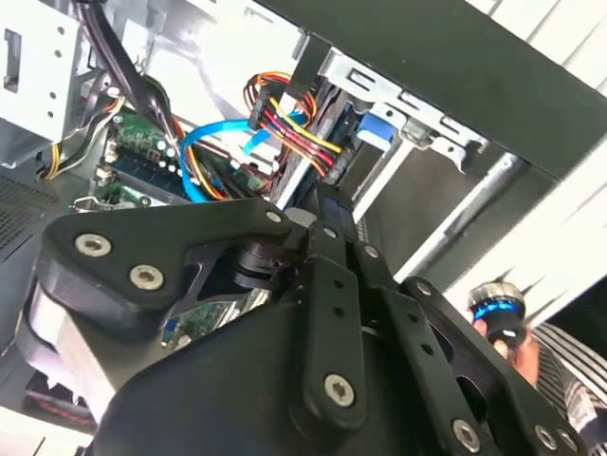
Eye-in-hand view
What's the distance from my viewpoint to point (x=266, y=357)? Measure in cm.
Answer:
7.1
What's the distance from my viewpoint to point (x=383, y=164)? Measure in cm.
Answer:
19.4
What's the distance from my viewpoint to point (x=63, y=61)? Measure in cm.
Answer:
16.4
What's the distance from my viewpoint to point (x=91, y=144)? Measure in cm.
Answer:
34.0
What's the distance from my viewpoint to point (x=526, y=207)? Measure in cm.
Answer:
17.8
